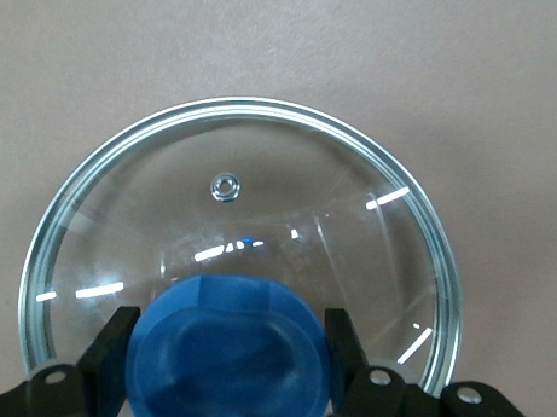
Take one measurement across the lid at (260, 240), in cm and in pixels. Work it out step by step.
Physical span ~ 16.8 cm
Opposite edges: (38, 227), (449, 252)
Span in pixels = sqrt((449 - 38)**2 + (252 - 227)**2) = 412 px
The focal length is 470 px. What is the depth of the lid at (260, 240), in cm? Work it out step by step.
Distance from the camera = focal length * physical span / span in pixels = 470 * 16.8 / 412 = 19.2 cm
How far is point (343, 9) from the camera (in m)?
0.21
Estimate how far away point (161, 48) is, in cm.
20.9
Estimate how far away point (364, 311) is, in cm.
20.4
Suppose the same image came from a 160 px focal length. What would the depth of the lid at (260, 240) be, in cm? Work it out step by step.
Distance from the camera = focal length * physical span / span in pixels = 160 * 16.8 / 412 = 6.5 cm
